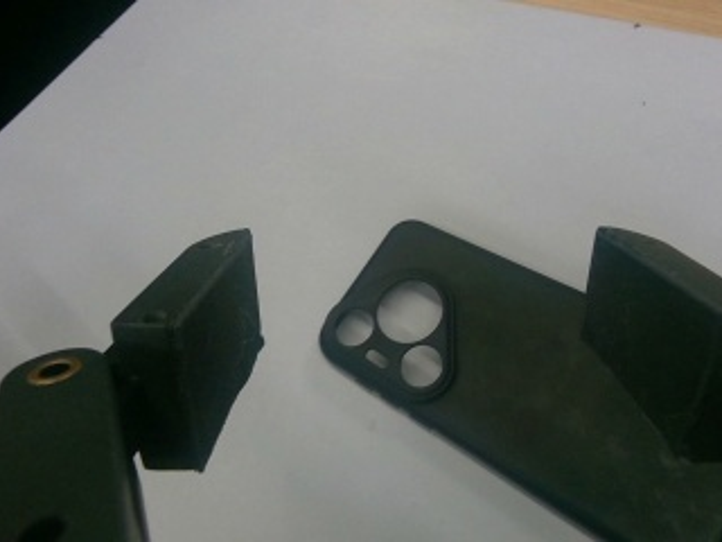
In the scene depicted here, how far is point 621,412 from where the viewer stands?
16.8cm

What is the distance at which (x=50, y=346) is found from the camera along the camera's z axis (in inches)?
11.28

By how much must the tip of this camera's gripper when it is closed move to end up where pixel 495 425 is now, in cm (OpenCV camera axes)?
(3.5, 5.1, 6.8)

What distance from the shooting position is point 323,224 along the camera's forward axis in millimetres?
262

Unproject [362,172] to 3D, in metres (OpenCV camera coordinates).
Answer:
(0.001, -0.054, 0.270)

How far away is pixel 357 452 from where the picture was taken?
0.202 metres

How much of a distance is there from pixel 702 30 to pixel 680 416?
11.34 inches

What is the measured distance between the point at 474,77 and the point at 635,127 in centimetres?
9.2

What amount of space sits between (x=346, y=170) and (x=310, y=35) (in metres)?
0.132

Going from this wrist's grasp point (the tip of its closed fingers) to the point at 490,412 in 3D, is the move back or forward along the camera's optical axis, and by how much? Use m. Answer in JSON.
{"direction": "forward", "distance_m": 0.071}

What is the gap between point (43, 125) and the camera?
1.303 ft

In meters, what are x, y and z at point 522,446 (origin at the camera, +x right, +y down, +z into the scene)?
(0.059, 0.063, 0.174)

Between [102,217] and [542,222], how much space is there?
270 millimetres

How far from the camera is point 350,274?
0.796 ft

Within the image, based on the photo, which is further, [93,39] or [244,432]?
[93,39]

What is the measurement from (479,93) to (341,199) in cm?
9.7

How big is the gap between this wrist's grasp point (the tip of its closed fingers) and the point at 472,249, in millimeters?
112

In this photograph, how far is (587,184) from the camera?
0.223m

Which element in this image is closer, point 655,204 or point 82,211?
point 655,204

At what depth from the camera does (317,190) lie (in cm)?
27.5

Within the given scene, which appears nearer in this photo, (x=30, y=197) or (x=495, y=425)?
(x=495, y=425)

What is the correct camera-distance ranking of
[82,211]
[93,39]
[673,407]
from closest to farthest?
1. [673,407]
2. [82,211]
3. [93,39]

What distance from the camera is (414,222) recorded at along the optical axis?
23.3 cm

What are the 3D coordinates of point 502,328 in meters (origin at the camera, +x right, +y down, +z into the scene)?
(0.057, 0.023, 0.196)

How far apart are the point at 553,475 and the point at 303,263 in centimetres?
15.1

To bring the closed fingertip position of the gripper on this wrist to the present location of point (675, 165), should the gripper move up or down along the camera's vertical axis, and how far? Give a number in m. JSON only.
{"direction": "up", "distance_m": 0.054}

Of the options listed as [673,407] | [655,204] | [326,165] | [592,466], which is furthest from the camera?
[326,165]
